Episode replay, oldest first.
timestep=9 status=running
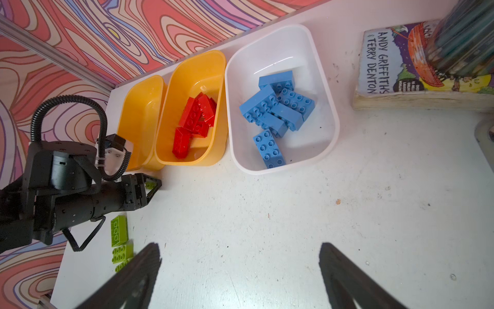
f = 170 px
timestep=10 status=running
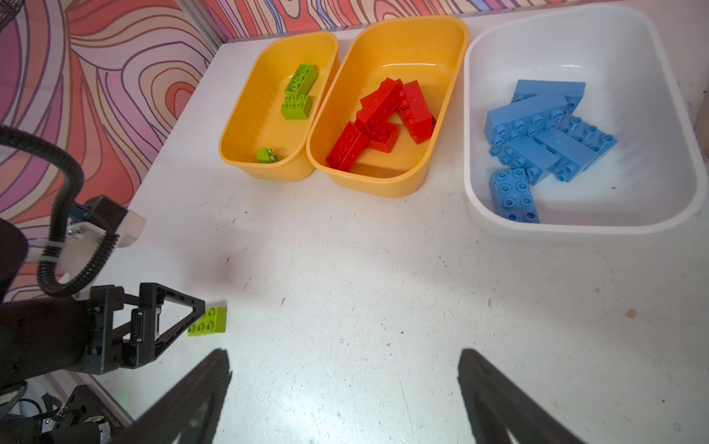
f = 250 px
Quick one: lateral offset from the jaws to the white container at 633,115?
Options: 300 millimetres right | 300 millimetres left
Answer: 300 millimetres right
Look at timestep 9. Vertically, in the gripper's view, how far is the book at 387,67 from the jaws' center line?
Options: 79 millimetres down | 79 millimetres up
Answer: 79 millimetres up
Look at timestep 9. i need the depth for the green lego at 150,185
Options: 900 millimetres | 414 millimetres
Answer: 414 millimetres
